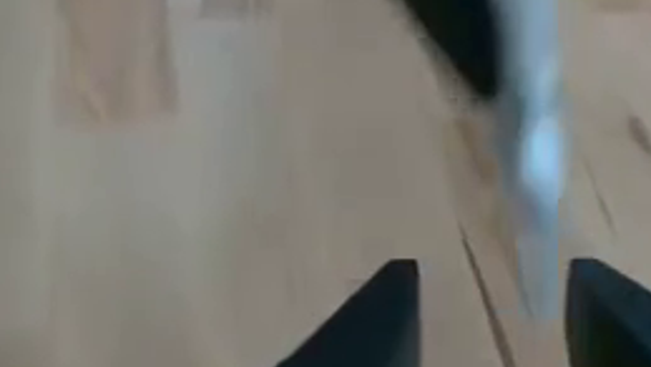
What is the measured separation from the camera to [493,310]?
264mm

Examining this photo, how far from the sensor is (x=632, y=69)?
0.33 metres

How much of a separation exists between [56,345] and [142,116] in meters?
0.09

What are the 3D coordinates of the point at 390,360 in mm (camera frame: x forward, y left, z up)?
(78, -6, -17)

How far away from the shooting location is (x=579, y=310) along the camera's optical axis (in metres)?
0.10

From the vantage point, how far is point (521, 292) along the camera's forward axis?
0.877 ft

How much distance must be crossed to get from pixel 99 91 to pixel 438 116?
0.411ft

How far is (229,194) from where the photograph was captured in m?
0.29

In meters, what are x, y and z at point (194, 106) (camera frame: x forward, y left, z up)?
(0.309, 0.047, 0.028)

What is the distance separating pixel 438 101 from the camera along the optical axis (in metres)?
0.32

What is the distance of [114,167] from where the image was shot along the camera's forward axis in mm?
292

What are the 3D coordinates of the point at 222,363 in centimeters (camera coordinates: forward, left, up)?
(25.2, 3.0, -5.3)

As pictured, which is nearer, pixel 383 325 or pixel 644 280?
pixel 383 325

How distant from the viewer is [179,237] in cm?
27.7

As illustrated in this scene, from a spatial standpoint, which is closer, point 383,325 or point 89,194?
point 383,325

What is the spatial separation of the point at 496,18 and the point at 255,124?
0.18m

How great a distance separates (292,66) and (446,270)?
4.11 inches

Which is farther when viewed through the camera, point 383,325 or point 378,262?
point 378,262

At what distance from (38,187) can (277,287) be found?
88 mm

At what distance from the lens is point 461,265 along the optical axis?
273 mm

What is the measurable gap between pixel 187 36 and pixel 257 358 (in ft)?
0.45
